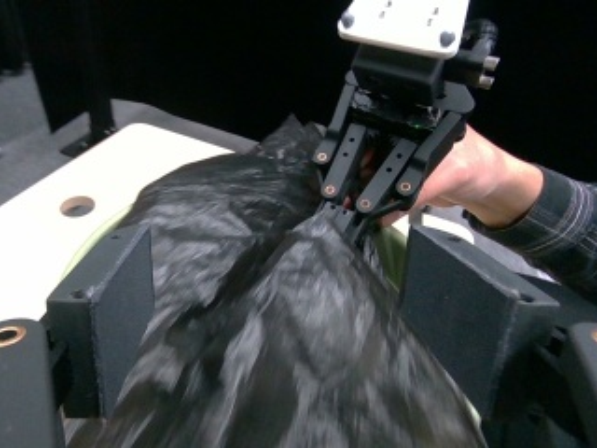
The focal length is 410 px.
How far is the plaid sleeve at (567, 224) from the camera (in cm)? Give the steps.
True size ≈ 7.8 cm
Edge pixels: (550, 273), (582, 183)
Apparent size = √((582 − 550)² + (273 − 183)²) = 96 px
Depth = focal length × true size ÷ apparent size = 410 × 7.8 ÷ 96 = 33.3 cm
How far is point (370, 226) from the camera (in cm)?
22.2
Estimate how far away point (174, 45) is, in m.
1.51
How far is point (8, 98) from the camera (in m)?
2.25
